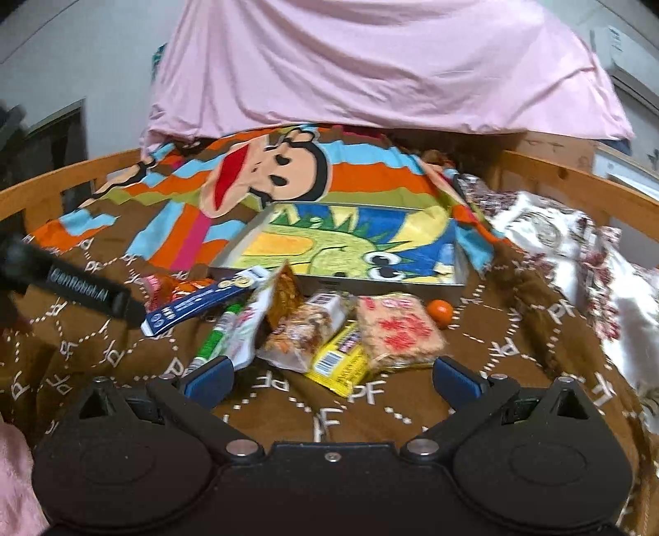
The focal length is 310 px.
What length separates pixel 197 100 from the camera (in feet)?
2.755

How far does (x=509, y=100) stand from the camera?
60.1cm

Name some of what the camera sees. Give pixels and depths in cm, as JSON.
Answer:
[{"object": "nut bar", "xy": [308, 325], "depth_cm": 29.0}, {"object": "white bag", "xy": [249, 329], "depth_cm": 23.2}, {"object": "blue box", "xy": [197, 304], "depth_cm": 32.8}, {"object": "rice cake bar", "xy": [398, 329], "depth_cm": 29.0}, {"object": "green stick", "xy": [214, 335], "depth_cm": 30.9}, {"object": "pink sheet", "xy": [370, 62], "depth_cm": 68.4}]

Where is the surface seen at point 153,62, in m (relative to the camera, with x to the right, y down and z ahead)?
(-0.803, -0.985, 0.923)

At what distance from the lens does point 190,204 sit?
0.580 metres

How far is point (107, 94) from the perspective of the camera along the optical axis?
0.970 metres

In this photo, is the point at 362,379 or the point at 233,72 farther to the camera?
the point at 233,72

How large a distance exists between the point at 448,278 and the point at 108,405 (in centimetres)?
41.6

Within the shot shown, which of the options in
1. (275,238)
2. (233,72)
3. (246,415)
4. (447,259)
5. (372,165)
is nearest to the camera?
(246,415)

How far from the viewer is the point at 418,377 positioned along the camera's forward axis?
0.857 ft

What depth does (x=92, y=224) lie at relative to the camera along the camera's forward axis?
1.496 ft

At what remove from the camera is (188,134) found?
32.83 inches

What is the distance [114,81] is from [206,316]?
1.480 metres

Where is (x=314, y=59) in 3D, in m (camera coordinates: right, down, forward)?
(-0.057, -0.683, 0.754)

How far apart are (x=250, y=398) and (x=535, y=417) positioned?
0.229 metres

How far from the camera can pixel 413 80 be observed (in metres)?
0.665

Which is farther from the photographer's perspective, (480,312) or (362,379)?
(480,312)

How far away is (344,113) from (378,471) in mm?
882
